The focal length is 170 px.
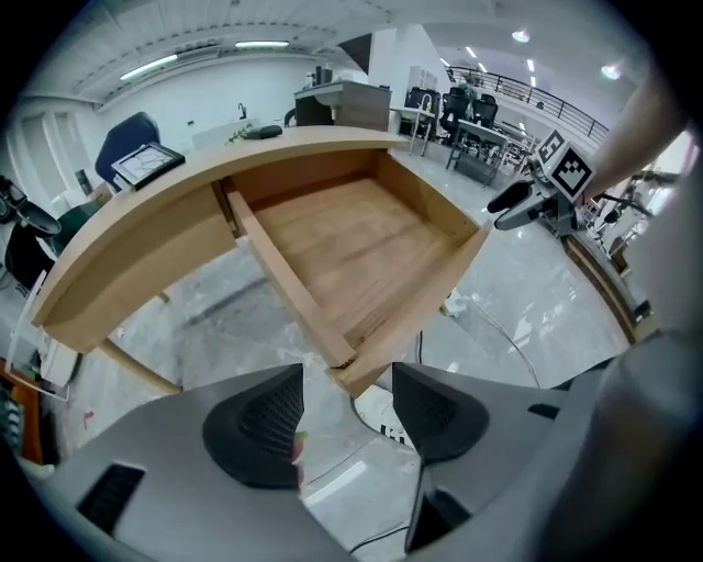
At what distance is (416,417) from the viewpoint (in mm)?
66

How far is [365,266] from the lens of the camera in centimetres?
23.6

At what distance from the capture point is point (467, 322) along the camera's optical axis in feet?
1.756

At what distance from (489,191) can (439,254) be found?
2517 mm

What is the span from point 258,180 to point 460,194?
1831 mm

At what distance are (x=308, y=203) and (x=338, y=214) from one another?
2.39 inches

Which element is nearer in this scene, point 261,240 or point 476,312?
point 261,240

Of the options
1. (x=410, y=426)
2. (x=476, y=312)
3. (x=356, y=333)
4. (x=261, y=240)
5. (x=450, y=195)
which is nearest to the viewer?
(x=410, y=426)

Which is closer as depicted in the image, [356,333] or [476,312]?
[356,333]

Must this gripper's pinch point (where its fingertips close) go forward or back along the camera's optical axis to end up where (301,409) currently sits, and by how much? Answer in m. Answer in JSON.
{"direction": "back", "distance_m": 0.025}

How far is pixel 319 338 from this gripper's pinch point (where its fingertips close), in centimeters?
3.3

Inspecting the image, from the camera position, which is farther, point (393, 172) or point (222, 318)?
point (222, 318)

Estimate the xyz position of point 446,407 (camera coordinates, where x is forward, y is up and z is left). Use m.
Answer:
(0.049, -0.048, -0.037)

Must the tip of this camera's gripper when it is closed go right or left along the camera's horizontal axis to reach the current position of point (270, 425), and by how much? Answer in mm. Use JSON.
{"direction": "left", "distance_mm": 43}

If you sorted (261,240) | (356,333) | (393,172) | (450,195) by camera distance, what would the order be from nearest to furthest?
(261,240) → (356,333) → (393,172) → (450,195)

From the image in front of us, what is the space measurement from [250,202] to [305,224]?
115 mm

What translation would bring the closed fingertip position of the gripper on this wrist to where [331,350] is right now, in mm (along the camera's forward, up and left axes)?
(1, 6, 21)

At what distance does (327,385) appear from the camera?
0.393 metres

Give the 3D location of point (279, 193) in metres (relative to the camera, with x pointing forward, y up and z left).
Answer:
(0.276, 0.168, 0.131)

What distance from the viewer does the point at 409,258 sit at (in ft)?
0.852

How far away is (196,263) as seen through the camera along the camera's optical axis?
20.4 centimetres

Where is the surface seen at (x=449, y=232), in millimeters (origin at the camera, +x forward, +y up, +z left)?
(303, 105, -207)

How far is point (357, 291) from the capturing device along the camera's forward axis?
212 millimetres

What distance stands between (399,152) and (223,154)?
125.40 inches

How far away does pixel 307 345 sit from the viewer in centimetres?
46.0

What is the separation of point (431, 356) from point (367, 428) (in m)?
0.280

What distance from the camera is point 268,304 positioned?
1.739 feet
